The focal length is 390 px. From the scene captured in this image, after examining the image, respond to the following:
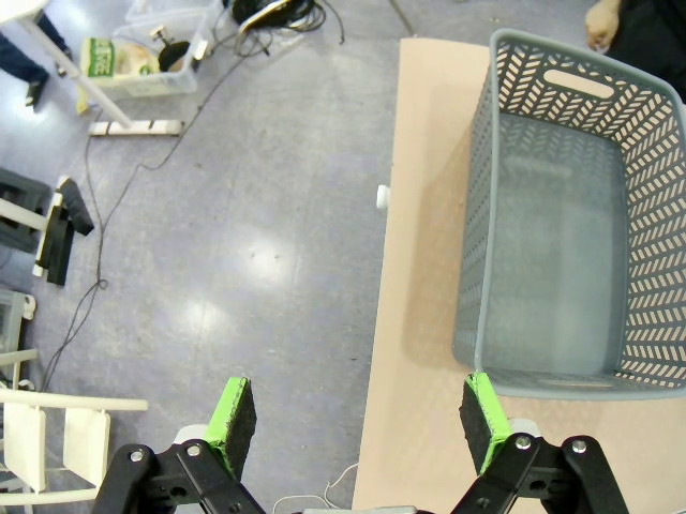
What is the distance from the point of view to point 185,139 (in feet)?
4.613

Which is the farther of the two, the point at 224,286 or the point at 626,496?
the point at 224,286

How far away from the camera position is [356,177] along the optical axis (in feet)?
4.322

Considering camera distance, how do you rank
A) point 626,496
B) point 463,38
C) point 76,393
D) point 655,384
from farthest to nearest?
point 463,38 > point 76,393 > point 626,496 > point 655,384

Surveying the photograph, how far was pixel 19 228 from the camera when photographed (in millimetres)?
1294

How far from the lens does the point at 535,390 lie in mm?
221

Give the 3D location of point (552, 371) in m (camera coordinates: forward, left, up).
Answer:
(0.346, -0.212, -0.115)

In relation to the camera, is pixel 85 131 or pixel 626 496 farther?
pixel 85 131

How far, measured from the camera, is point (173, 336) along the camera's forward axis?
4.135 feet

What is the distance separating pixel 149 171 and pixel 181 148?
6.43 inches

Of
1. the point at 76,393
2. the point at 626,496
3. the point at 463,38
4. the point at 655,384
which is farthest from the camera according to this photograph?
the point at 463,38

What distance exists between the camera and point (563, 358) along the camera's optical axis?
0.347 meters

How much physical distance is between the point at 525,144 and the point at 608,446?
0.356m

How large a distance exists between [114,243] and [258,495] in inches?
42.75

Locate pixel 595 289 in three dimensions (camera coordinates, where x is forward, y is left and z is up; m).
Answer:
(0.356, -0.269, -0.034)

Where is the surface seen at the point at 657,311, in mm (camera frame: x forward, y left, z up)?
(292, -310, -52)

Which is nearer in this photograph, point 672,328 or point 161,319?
point 672,328

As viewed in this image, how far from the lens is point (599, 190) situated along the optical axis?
37.5cm

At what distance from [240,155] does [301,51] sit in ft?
1.710

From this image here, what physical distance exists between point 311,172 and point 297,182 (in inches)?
2.33

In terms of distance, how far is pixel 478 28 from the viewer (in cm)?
140.3

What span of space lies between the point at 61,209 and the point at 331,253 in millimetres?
1202

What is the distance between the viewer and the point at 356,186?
1311 mm
